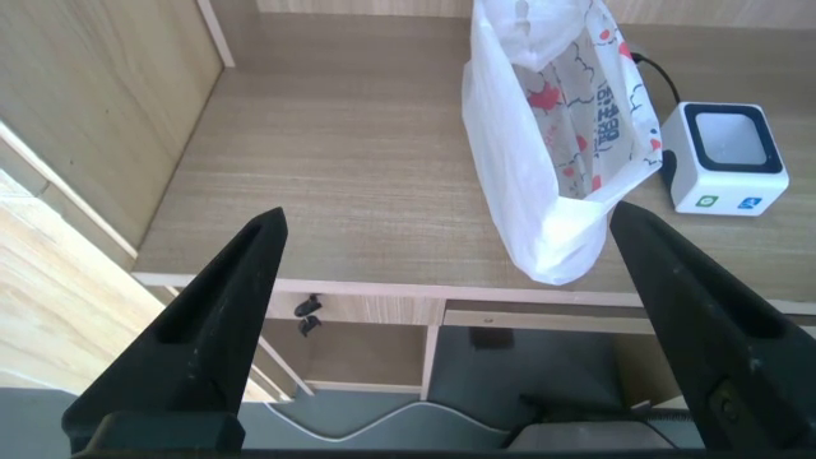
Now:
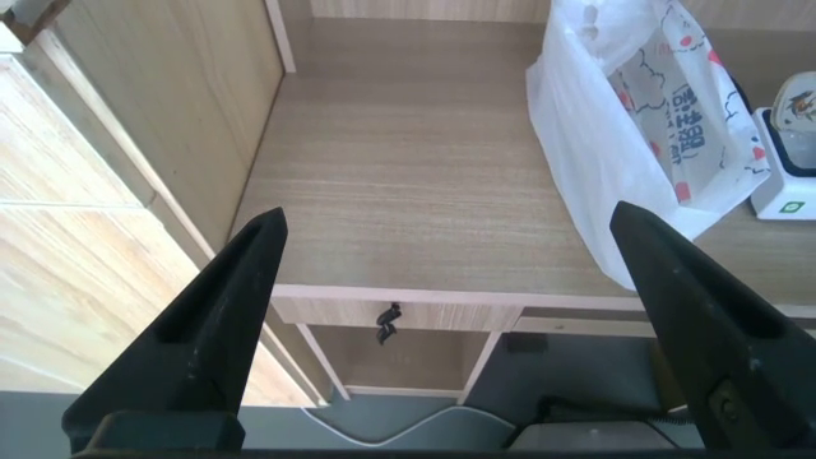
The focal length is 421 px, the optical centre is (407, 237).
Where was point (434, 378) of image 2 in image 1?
[395, 373]
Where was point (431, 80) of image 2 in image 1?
[369, 75]
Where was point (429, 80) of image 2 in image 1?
[367, 75]
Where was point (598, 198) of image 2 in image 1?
[505, 190]
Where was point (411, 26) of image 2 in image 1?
[356, 21]
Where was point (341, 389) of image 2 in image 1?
[301, 384]
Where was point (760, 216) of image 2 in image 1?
[678, 209]
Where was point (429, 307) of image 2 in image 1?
[352, 300]
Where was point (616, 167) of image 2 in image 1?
[517, 159]
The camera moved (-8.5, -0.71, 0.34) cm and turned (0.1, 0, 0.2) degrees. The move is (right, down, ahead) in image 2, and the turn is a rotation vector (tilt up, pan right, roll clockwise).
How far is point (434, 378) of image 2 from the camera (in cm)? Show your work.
Same point in image 1: (395, 373)
Lens distortion: small
Corrected for the turn = (395, 373) rotated by (-0.1, 0, -0.2) degrees = (395, 374)
Parallax in x = 395 - 434 = -39 px
Pixels from centre = 395 - 407 = -12 px
Depth = (focal length * move right - pixels from centre * move ahead) / parallax = (421 * (-8.5) - (-12) * 0.34) / (-39) = (-3578.5 - (-4.08)) / (-39) = -3574.42 / (-39) = 91.7 cm
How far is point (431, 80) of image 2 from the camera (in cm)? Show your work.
Same point in image 1: (369, 75)
Lens distortion: small
Corrected for the turn = (369, 75) rotated by (-0.1, 0, -0.2) degrees = (368, 76)
Parallax in x = 368 - 431 = -63 px
Pixels from centre = 368 - 407 = -39 px
Depth = (focal length * move right - pixels from centre * move ahead) / parallax = (421 * (-8.5) - (-39) * 0.34) / (-63) = (-3578.5 - (-13.26)) / (-63) = -3565.24 / (-63) = 56.6 cm
